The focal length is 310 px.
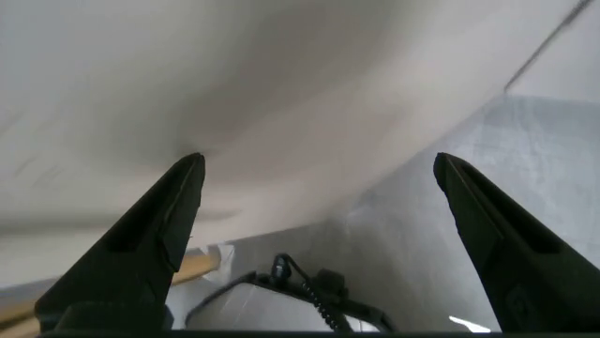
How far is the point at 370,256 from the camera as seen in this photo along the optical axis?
68.7cm

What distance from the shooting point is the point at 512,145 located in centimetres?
60.5

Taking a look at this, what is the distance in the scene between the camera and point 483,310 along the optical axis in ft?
1.97

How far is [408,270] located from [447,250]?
0.09 meters

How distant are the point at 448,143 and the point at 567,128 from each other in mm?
205

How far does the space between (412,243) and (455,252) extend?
8.2cm

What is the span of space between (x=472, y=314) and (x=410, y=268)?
142mm

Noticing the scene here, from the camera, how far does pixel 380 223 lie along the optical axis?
67.8cm

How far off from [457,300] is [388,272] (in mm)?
141

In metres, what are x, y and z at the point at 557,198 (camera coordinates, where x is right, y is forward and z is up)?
(0.492, 0.576, -0.056)

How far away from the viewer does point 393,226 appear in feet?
2.19

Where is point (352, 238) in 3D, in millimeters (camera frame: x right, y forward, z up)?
(122, 701, -158)

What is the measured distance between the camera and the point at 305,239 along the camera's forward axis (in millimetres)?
739

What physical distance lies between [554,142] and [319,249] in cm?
52.5

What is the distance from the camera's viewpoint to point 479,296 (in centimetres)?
60.4

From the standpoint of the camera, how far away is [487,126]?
2.046 ft

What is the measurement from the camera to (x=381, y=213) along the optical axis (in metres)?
0.68

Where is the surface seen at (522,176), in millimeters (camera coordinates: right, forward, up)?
(443, 599, -14)
